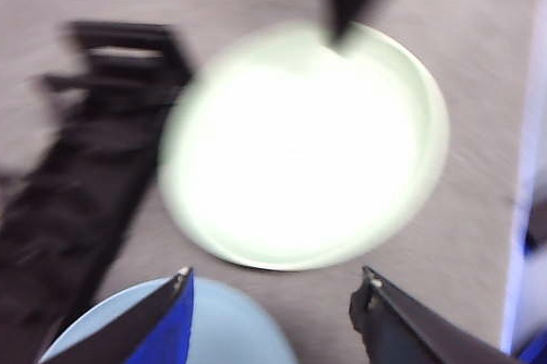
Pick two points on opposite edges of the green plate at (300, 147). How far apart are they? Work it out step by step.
True size ≈ 24.2 cm
Edges: (164, 144), (447, 150)
Size in pixels = sqrt((447 - 164)^2 + (150 - 144)^2) = 283 px
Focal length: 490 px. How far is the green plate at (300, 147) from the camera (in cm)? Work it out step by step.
Depth = focal length * true size / size in pixels = 490 * 24.2 / 283 = 41.9 cm
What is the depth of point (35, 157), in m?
0.497
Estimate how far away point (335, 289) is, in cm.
35.3
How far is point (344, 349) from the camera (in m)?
0.331
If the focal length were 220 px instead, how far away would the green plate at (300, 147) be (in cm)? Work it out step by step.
Depth = focal length * true size / size in pixels = 220 * 24.2 / 283 = 18.8 cm
